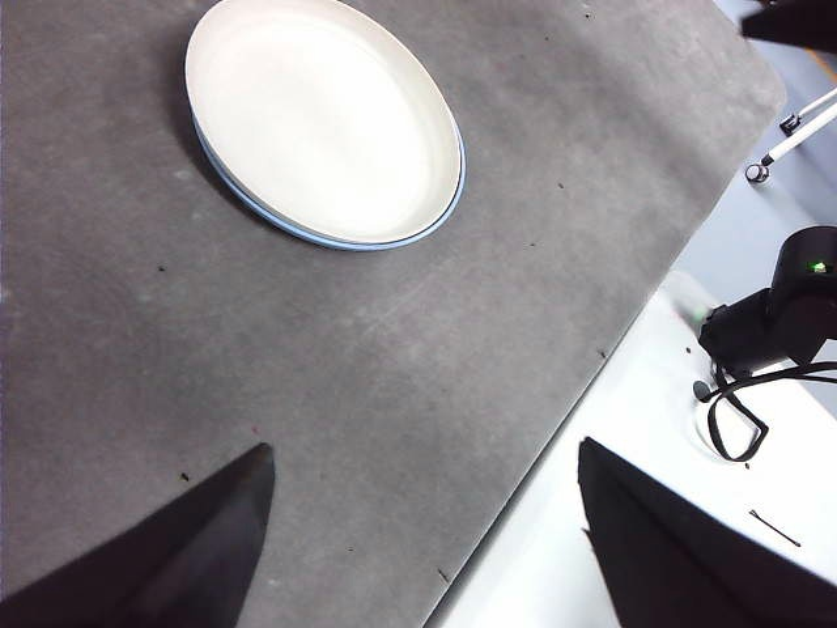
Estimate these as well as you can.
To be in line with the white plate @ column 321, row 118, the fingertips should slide 8.1 centimeters to the left.
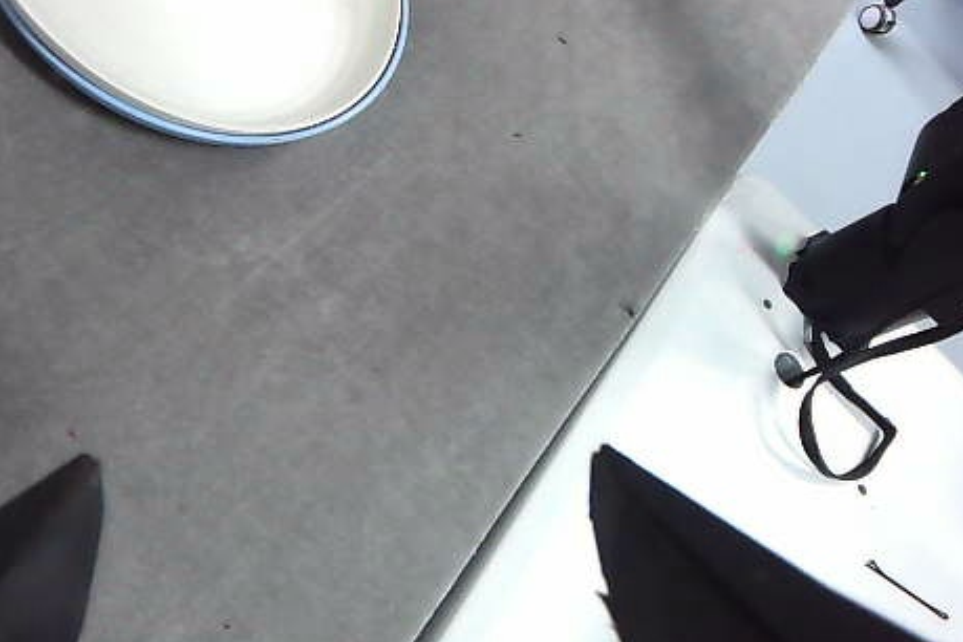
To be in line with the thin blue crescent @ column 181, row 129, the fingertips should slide 7.0 centimeters to the left.
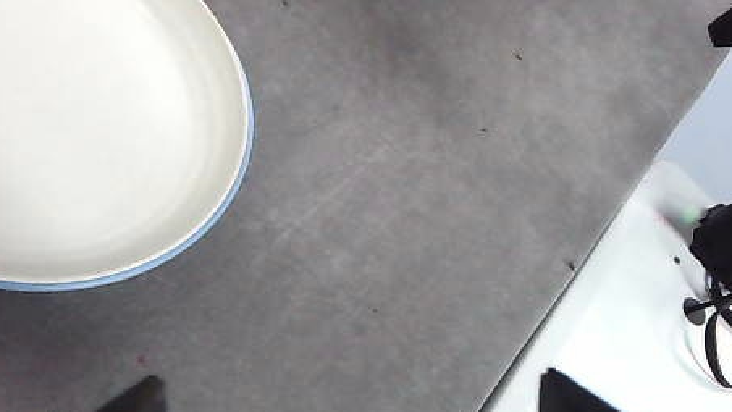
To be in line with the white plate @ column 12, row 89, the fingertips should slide 16.3 centimeters to the left.
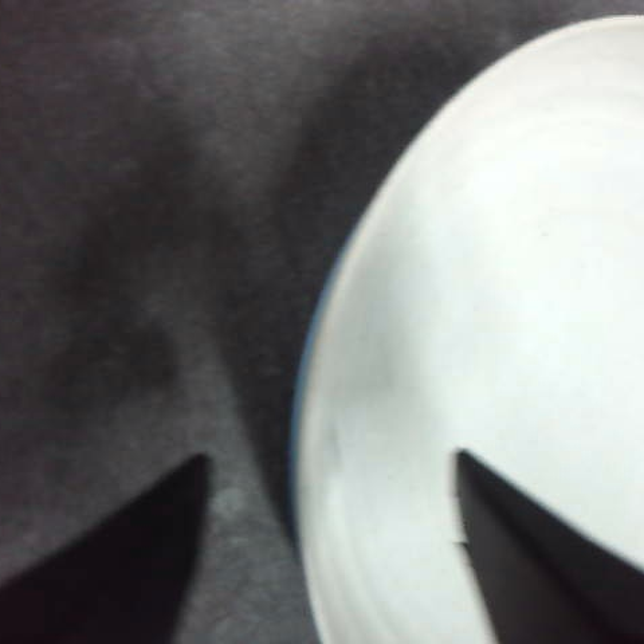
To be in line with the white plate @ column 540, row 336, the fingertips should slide 4.9 centimeters to the right.
